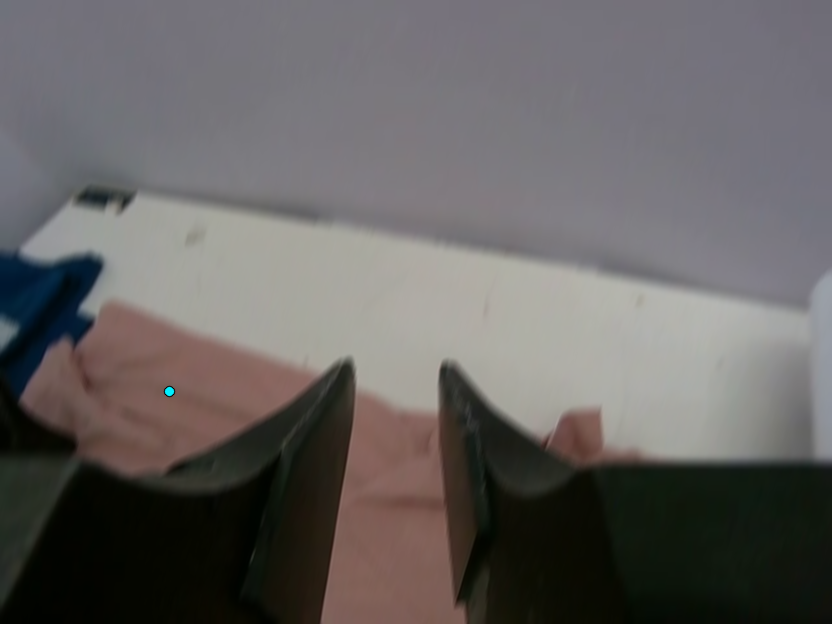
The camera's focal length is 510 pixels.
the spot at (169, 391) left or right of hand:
Left
